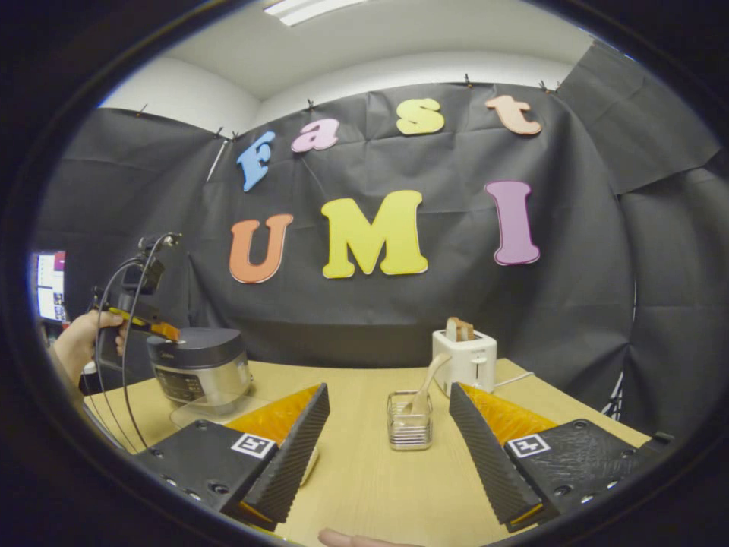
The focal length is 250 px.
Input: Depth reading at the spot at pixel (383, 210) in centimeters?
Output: 81.5 centimetres
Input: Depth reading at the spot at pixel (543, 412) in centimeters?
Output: 33.9 centimetres
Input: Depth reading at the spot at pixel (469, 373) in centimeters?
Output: 47.8 centimetres
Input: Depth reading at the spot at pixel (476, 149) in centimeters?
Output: 73.9 centimetres
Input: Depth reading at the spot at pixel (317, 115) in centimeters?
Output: 103.0 centimetres
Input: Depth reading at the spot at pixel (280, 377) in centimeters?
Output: 71.2 centimetres
